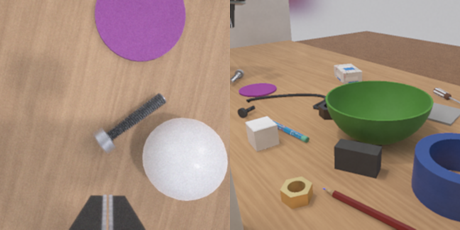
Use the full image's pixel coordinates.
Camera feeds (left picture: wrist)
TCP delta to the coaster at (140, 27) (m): right by 0.03; up by 0.07; forward by 0.15
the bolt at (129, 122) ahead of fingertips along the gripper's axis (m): 0.11
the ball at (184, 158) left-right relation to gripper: right
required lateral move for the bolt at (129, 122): right
